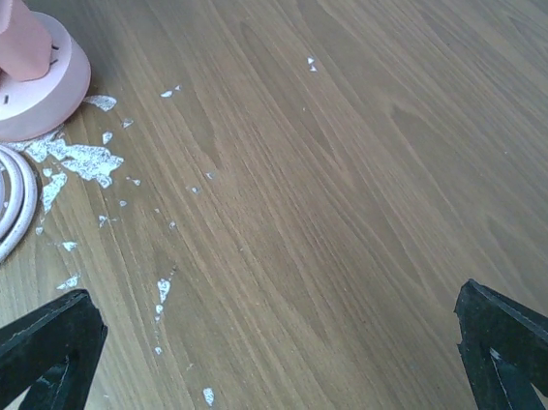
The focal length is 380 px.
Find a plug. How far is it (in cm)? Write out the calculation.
Pixel: (27, 69)
Endpoints: (28, 9), (28, 138)
Size in the image = 138 − 9 = 129 px
Actual size ≈ 8.8 cm
Depth = focal length × actual size / size in the image = 380 × 8.8 / 129 = 25.9 cm
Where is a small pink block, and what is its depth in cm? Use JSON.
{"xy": [3, 28], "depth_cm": 22.6}
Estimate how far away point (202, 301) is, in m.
0.23
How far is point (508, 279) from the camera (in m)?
0.24
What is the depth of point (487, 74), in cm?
32.5
